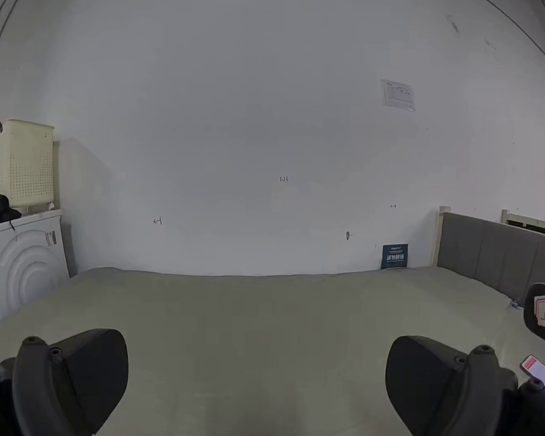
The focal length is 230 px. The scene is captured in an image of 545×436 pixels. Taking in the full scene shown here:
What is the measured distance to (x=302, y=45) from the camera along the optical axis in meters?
1.017

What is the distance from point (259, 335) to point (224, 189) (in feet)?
2.313

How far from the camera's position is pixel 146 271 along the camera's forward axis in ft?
3.671

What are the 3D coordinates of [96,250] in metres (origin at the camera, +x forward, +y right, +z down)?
(1.084, -1.009, 0.181)

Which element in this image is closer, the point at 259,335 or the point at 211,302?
the point at 259,335

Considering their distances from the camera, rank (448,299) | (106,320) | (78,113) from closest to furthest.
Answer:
1. (106,320)
2. (448,299)
3. (78,113)

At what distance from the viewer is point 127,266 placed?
110.9 cm

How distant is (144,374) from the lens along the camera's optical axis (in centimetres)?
40.6

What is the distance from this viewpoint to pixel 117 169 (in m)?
1.039

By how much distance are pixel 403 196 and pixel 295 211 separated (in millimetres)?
618

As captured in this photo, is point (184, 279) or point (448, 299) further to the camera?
point (184, 279)

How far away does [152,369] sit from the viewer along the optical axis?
42.6 centimetres

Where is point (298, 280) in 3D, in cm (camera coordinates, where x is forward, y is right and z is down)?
(102.8, 11.8, 28.3)

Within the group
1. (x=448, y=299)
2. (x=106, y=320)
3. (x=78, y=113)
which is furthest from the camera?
(x=78, y=113)

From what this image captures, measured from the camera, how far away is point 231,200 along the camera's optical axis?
1.104m

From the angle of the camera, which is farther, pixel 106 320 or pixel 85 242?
pixel 85 242

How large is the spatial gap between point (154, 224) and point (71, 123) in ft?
2.801

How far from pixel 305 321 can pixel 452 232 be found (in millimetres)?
960

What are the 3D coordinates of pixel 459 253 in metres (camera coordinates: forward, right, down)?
(0.951, 0.968, 0.171)

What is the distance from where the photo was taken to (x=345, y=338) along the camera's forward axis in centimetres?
58.9

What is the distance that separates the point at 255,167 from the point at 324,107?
1.534 ft

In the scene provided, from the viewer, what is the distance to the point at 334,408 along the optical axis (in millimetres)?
348

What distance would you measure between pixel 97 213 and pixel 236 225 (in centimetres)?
80.0
